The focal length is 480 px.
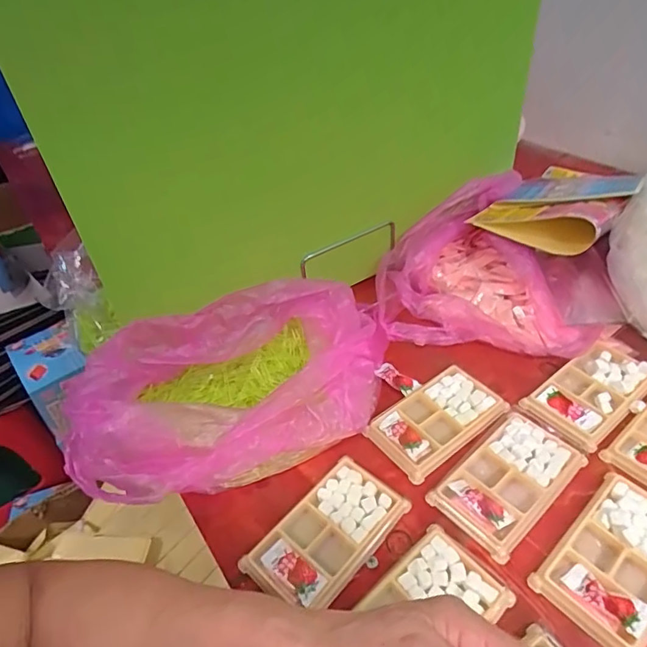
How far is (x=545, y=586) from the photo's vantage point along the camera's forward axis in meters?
0.374

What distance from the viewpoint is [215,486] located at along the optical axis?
464mm

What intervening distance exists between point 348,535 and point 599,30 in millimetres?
860

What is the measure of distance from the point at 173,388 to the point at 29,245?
3.097ft

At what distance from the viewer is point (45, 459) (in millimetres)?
1136

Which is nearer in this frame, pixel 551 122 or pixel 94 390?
pixel 94 390

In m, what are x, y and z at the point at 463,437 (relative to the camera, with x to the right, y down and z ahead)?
(0.139, 0.113, 0.479)

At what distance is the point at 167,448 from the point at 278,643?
0.250 m

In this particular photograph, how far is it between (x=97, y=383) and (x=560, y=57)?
2.796 feet

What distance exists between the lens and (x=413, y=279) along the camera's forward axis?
0.635 meters

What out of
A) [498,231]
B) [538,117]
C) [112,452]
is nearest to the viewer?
[112,452]

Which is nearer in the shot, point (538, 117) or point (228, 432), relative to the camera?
point (228, 432)

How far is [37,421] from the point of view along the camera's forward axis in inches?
43.95

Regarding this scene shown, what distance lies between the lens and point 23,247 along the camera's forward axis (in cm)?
124.4

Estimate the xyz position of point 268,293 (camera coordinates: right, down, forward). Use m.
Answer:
(-0.065, -0.035, 0.572)

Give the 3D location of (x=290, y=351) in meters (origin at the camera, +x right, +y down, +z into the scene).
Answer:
(-0.039, 0.034, 0.579)

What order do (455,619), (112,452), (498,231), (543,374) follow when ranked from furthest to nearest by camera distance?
(498,231), (543,374), (112,452), (455,619)

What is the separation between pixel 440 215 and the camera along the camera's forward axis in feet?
2.193

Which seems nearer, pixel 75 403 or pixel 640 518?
pixel 640 518

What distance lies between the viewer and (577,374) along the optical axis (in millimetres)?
536

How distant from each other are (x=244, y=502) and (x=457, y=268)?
0.413 meters

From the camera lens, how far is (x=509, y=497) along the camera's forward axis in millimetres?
430

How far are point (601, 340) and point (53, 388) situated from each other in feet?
2.806
